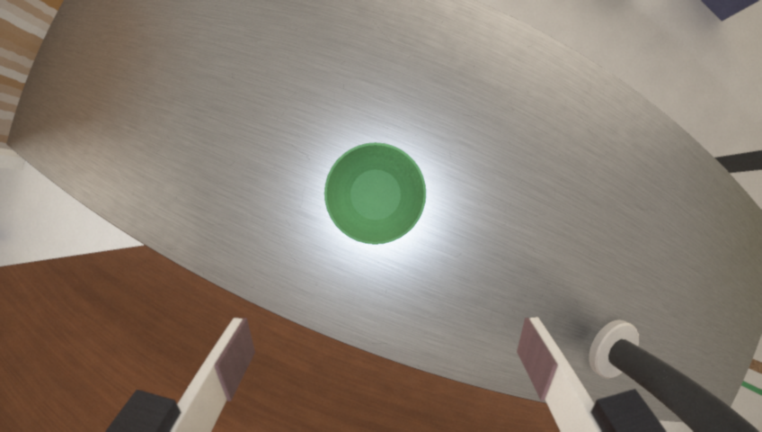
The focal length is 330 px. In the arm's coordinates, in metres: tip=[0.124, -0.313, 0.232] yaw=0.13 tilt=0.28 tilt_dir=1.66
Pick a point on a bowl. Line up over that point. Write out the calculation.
Bowl: at (375, 193)
Going straight down, the gripper lands at: (382, 250)
Gap right in the picture: about -0.008 m
Gap up in the picture: about 0.068 m
Picture right, in the arm's axes = (cos(yaw), sin(yaw)) = (cos(0.13), sin(0.13)) = (0.992, 0.130)
Picture up, in the arm's axes = (-sin(yaw), cos(yaw)) = (-0.130, 0.992)
Move = gap right * picture right + gap up * picture up = -0.008 * (0.992, 0.130) + 0.068 * (-0.130, 0.992) = (-0.017, 0.066) m
Goal = tip + move = (0.124, -0.313) + (-0.017, 0.066) = (0.107, -0.247) m
Distance to move = sqrt((-0.017)^2 + 0.066^2) = 0.068 m
Lined up to begin with (within 0.02 m)? 0.068 >= 0.02, so no
